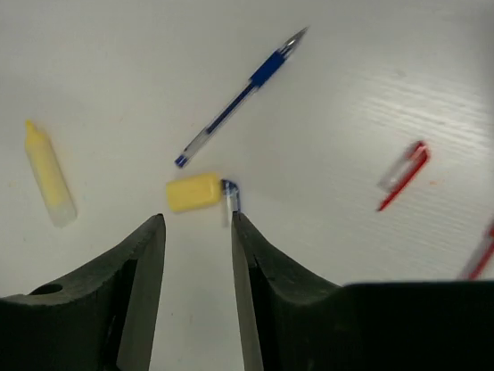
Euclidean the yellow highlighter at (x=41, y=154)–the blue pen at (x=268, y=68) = 21.0 cm
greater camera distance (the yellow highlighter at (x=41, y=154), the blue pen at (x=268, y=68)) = The yellow highlighter
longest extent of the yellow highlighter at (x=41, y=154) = 10.3 cm
